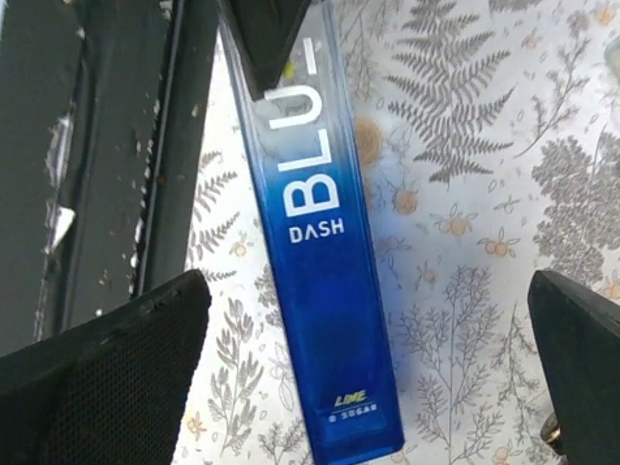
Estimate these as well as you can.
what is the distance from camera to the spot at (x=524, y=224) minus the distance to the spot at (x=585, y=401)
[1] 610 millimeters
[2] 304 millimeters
2
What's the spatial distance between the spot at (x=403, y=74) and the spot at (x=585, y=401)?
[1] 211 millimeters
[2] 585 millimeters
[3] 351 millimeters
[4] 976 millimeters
3
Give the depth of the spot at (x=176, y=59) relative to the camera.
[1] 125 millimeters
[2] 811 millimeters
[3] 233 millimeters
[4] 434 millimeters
4
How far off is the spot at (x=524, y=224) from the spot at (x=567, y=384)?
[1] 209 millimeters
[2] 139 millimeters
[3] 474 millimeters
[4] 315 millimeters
4
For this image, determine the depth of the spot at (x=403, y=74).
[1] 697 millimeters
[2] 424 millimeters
2
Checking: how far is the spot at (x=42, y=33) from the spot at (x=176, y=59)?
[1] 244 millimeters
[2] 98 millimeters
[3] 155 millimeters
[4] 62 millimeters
2
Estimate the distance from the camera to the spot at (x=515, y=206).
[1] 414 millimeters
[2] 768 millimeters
1
